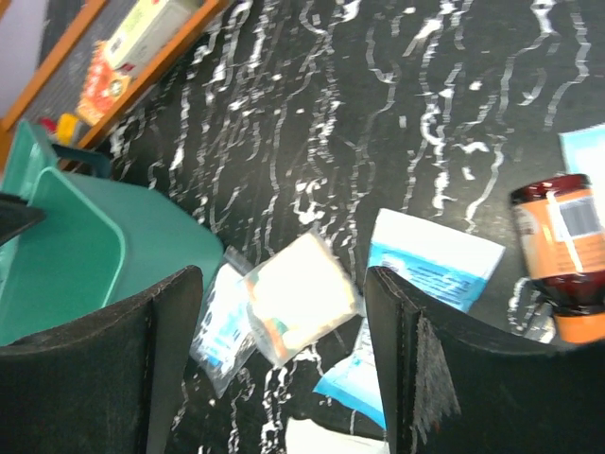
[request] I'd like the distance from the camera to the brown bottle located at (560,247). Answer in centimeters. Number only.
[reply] 21.5
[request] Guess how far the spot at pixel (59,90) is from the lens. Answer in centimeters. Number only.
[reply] 56.0
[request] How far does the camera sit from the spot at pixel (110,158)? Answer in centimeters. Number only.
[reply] 50.3
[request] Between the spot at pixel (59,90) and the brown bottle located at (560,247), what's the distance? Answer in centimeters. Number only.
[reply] 66.4
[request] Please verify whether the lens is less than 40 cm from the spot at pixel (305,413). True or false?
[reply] true
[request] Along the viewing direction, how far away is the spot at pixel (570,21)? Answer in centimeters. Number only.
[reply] 25.5
